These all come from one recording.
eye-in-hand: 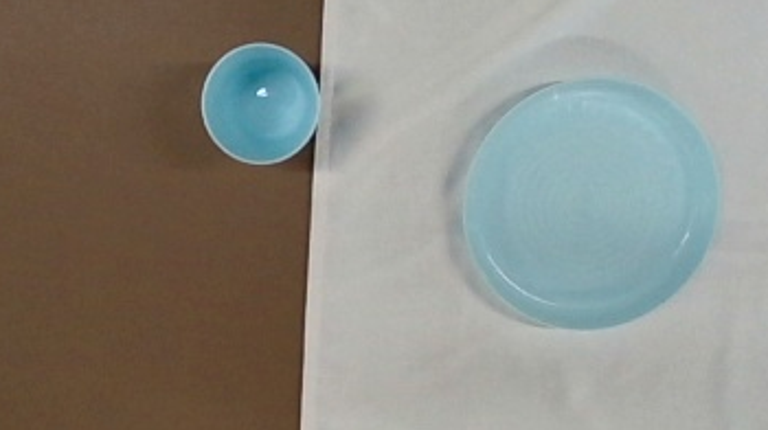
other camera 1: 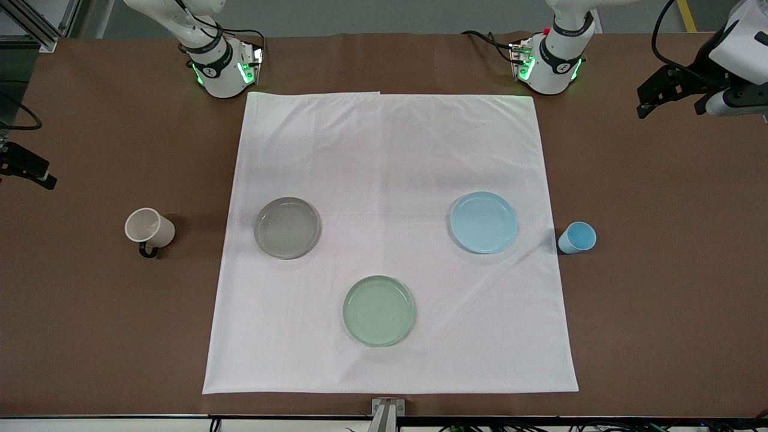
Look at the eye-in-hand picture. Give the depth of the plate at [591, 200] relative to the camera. Approximately 62.5 centimetres.
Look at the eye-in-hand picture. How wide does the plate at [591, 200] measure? Approximately 18.7 centimetres.
